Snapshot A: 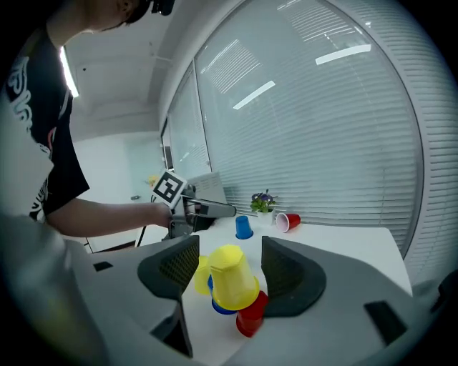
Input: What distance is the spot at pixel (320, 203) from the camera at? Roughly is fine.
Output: 341 mm
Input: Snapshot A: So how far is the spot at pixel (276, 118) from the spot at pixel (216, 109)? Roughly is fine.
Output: 451 mm
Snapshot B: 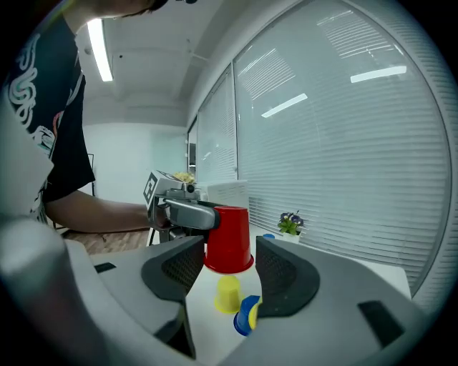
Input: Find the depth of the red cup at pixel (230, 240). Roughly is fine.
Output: 112 mm
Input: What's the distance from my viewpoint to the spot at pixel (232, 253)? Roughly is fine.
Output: 108 mm
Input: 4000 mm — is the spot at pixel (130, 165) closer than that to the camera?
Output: yep
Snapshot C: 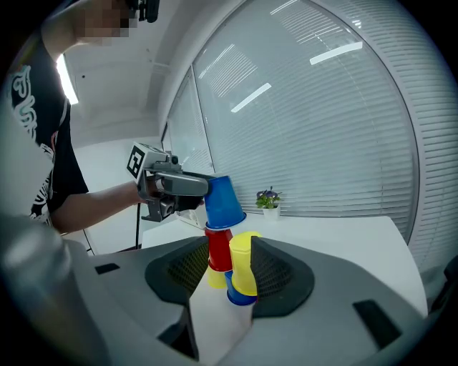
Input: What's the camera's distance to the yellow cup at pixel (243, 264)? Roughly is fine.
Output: 113 mm
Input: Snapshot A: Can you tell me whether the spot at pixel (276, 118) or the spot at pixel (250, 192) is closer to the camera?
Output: the spot at pixel (276, 118)
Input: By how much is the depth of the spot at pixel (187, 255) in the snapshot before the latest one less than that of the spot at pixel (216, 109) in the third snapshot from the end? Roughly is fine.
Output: 594 mm
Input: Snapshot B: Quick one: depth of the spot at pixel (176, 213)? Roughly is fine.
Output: 137 mm
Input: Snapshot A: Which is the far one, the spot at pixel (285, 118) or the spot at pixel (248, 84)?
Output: the spot at pixel (248, 84)
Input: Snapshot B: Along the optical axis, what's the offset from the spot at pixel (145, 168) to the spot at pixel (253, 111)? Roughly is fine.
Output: -1374 mm
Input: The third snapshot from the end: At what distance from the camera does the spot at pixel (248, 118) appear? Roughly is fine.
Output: 512 mm
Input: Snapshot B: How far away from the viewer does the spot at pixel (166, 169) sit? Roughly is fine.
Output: 2236 mm
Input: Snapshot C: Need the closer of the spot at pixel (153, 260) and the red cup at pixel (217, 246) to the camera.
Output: the spot at pixel (153, 260)
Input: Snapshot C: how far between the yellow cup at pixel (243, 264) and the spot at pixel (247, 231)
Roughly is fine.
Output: 340 mm
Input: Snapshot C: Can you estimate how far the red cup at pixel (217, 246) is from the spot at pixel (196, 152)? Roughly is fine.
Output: 980 mm
